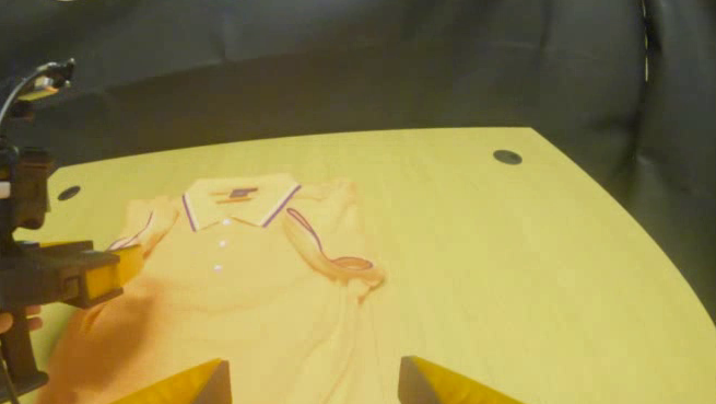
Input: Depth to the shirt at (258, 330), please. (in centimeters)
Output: It's 29.2 cm away.
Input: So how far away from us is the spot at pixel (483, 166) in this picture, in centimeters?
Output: The camera is 56.1 cm from the spot at pixel (483, 166).
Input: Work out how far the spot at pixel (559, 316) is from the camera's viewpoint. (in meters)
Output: About 0.301 m.
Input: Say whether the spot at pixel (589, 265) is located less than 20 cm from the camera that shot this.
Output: no
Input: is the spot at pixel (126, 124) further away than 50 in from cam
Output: no
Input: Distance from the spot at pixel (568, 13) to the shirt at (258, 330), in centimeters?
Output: Straight line: 84.1 cm.
